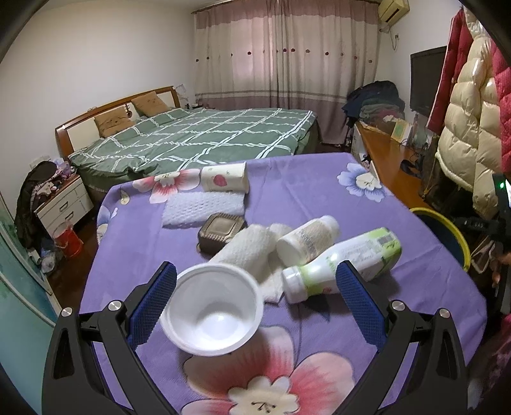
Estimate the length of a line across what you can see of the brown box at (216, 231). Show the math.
True span: about 7.2 cm
Endpoints: (198, 248), (234, 215)
Span in pixels = sqrt((234 - 198)^2 + (248 - 215)^2) = 49 px
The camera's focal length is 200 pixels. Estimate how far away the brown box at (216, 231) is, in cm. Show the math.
Distance = focal length * true span / span in pixels = 200 * 7.2 / 49 = 29.4 cm
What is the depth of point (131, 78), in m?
1.76
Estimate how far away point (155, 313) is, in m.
0.08
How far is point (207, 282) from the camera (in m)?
0.19
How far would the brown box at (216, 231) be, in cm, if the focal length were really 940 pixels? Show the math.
Distance = focal length * true span / span in pixels = 940 * 7.2 / 49 = 138.1 cm
